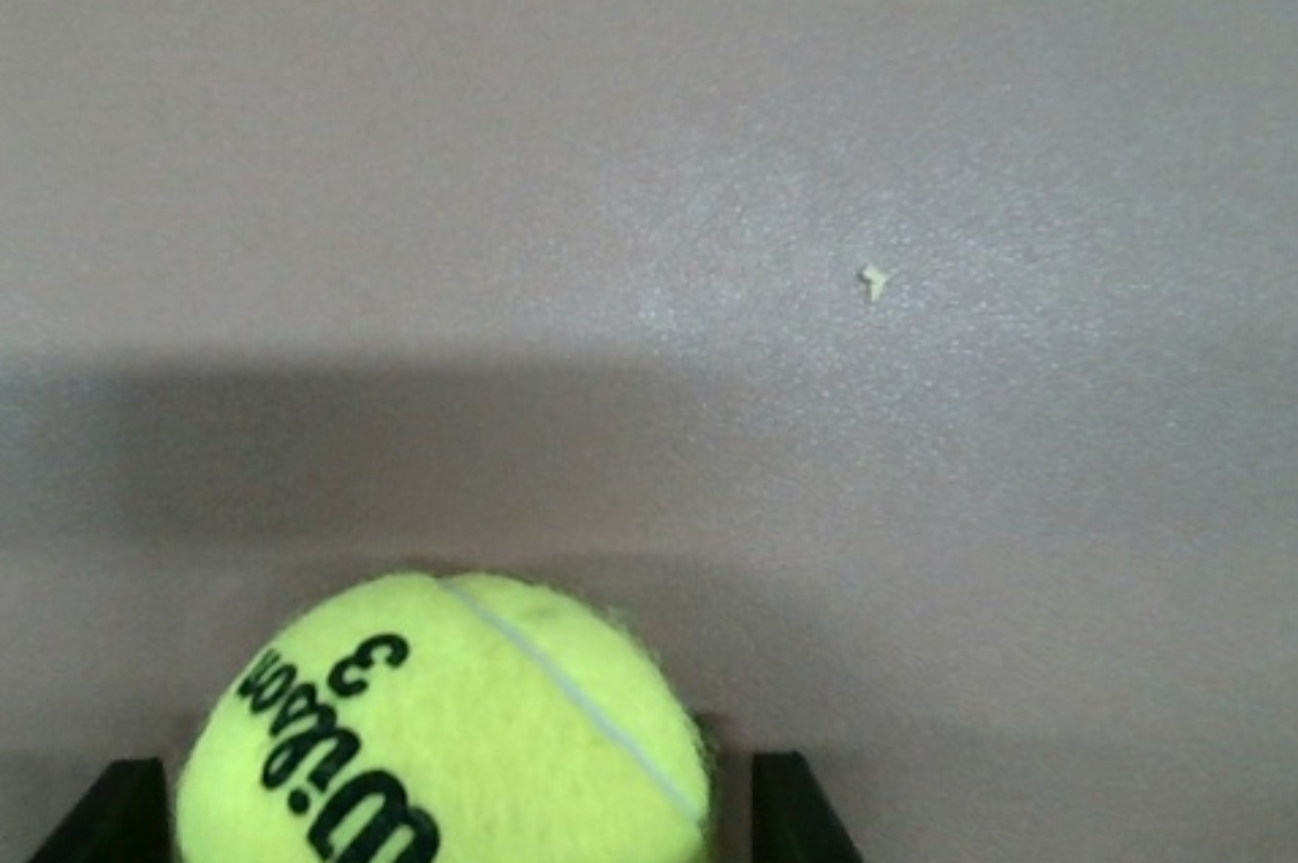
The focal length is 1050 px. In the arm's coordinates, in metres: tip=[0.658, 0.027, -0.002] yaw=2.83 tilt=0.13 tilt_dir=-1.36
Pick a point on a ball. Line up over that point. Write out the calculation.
Ball: at (446, 823)
Where the gripper would land: (461, 788)
Offset right in the image: about 0.005 m
Offset up in the image: about 0.014 m (as if seen from straight overhead; perspective puts the point's pixel below the landing spot)
Image right, in the arm's axes = (cos(yaw), sin(yaw)) = (cos(2.83), sin(2.83)) = (-0.952, 0.307)
Image up, in the arm's axes = (-sin(yaw), cos(yaw)) = (-0.307, -0.952)
Move = offset right * image right + offset up * image up = 0.005 * (-0.952, 0.307) + 0.014 * (-0.307, -0.952) = (-0.009, -0.012) m
Goal = tip + move = (0.658, 0.027) + (-0.009, -0.012) = (0.649, 0.015) m
Distance to move = sqrt((-0.009)^2 + (-0.012)^2) = 0.015 m
Lined up to begin with (within 0.02 m)? 0.015 < 0.02, so yes
